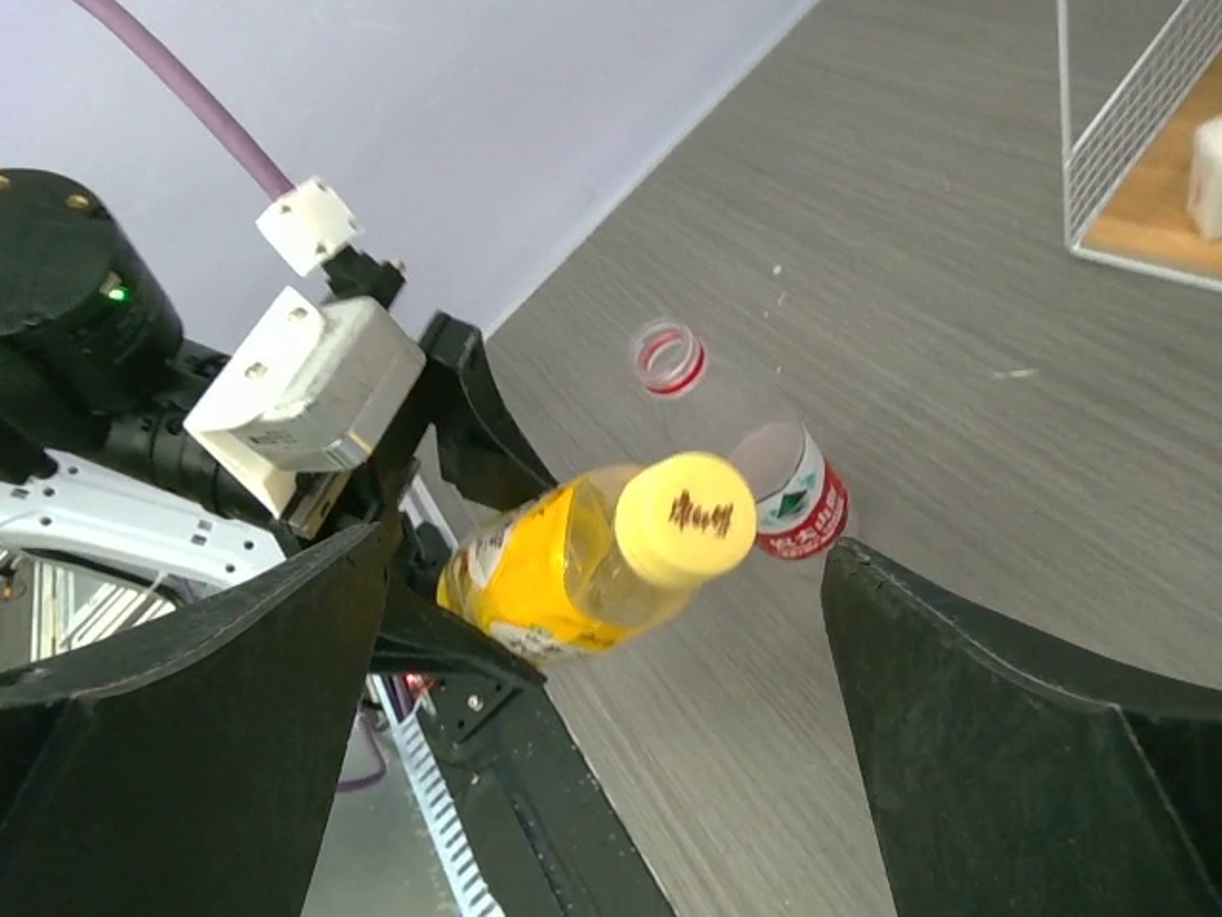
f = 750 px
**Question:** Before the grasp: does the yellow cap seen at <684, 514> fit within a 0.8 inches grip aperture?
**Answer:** no

